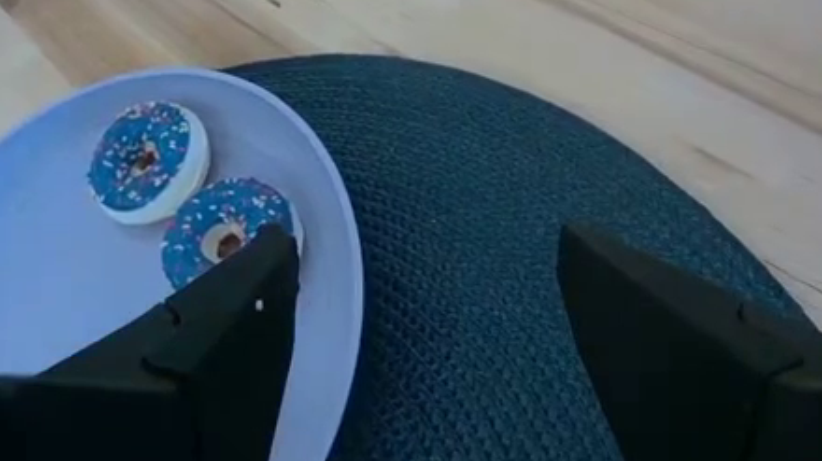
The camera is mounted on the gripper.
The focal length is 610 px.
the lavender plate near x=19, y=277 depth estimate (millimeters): 238
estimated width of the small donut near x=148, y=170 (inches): 1.9
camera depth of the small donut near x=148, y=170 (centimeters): 22.4
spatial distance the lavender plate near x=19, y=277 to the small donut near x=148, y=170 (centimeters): 7.3
